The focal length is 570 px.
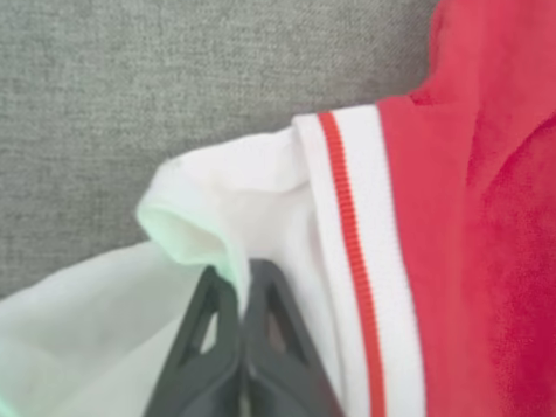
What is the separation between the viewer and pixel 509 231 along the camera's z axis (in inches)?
4.96

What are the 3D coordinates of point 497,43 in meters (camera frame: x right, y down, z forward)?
(0.052, -0.039, 0.138)

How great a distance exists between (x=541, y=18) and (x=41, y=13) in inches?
4.62

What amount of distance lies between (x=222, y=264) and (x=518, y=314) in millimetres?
65

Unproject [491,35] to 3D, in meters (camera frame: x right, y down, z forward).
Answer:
(0.051, -0.041, 0.139)

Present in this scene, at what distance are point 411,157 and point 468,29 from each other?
0.145 feet

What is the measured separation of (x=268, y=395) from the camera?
71 mm

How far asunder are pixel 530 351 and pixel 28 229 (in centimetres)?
10.5

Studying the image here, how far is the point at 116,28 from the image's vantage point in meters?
0.127

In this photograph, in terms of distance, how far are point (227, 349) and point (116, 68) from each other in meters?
0.075

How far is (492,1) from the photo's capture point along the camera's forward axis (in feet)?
0.467

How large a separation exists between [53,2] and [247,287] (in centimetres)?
8.1

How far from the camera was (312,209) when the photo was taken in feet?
0.336

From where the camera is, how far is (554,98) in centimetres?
13.5

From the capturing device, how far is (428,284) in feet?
0.334

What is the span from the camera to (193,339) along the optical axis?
3.23 inches

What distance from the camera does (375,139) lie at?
4.23 inches

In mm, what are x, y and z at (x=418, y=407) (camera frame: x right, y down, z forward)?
(23, 33, 96)
